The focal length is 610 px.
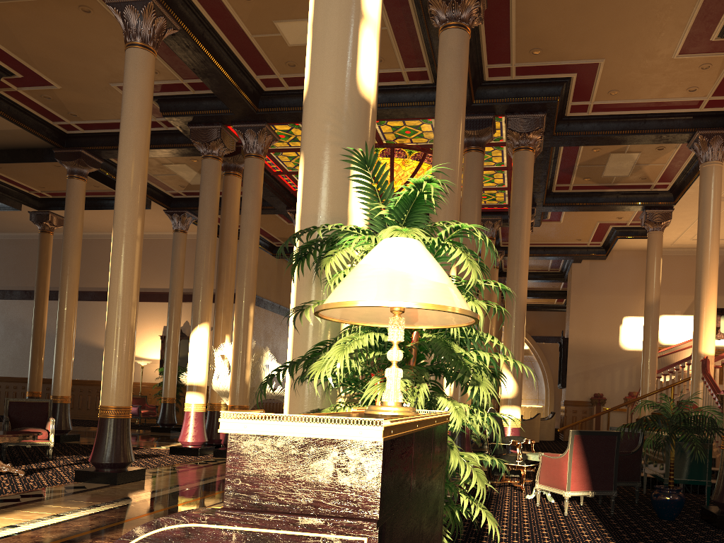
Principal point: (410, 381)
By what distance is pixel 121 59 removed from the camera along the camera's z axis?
31.1 feet

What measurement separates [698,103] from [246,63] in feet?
23.9

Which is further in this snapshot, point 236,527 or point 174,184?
point 174,184

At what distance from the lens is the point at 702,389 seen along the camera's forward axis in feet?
33.8

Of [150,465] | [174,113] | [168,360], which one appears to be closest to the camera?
[150,465]

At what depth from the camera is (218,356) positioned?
11.4 metres

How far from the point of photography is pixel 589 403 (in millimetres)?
20164

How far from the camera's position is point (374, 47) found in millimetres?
2878

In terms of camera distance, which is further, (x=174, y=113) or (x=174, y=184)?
(x=174, y=184)

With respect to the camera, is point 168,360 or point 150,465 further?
point 168,360

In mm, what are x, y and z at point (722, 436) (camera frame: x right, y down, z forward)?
(3258, 579, 6407)

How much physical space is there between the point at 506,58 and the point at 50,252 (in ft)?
46.4

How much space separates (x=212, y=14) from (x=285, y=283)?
14.6 meters

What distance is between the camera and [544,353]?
1238 inches

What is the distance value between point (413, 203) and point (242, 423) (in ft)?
5.16

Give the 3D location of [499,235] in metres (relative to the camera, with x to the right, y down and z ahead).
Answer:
(2.61, -4.38, 18.45)

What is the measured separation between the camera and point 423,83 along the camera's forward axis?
9.75 meters

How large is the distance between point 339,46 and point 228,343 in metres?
9.66

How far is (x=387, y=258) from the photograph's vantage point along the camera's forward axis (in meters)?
1.47

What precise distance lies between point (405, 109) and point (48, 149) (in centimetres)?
832

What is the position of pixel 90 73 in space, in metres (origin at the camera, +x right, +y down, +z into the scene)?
(-5.25, -4.98, 9.96)

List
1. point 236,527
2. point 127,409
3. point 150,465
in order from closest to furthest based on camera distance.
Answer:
point 236,527 → point 127,409 → point 150,465

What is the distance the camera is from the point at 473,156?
10.3 m
